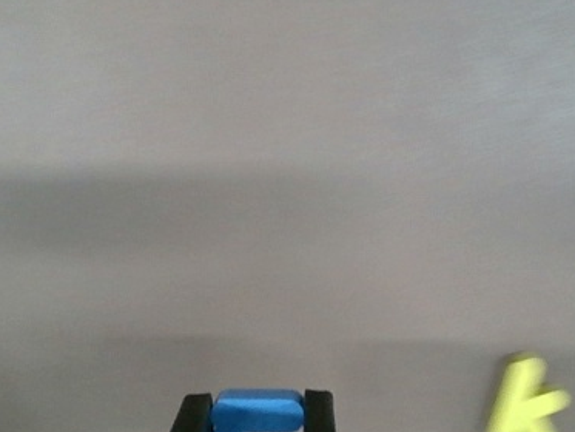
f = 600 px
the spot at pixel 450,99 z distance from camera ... 214 mm.
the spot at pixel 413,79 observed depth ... 215 mm.
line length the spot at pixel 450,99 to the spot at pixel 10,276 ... 182 mm.
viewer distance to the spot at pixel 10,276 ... 236 mm.
